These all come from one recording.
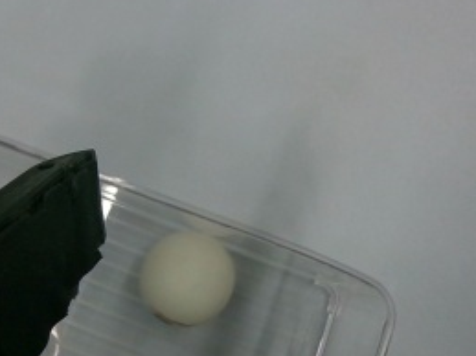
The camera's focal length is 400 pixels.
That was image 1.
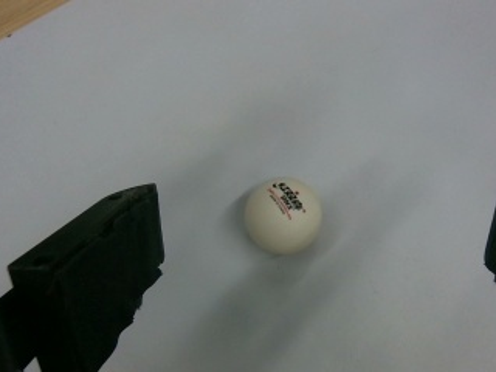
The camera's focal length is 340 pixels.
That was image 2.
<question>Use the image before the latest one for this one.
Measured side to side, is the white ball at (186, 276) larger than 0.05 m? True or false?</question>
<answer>false</answer>
